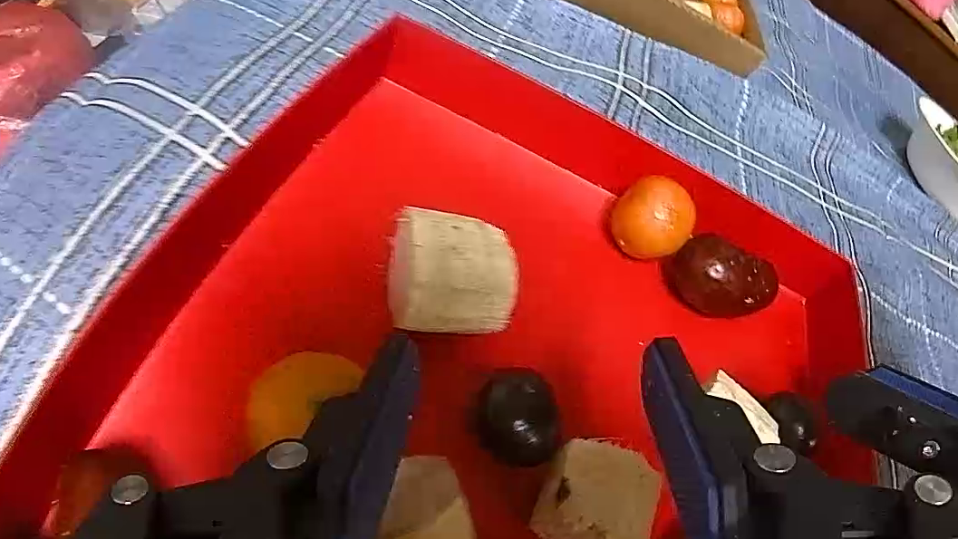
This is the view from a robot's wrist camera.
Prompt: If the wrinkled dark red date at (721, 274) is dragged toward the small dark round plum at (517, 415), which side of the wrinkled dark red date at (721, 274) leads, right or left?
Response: Left.

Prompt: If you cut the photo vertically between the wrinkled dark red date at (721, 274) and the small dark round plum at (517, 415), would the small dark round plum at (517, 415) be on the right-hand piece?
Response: No.

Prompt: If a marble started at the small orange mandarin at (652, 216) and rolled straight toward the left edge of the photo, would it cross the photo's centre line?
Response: Yes.

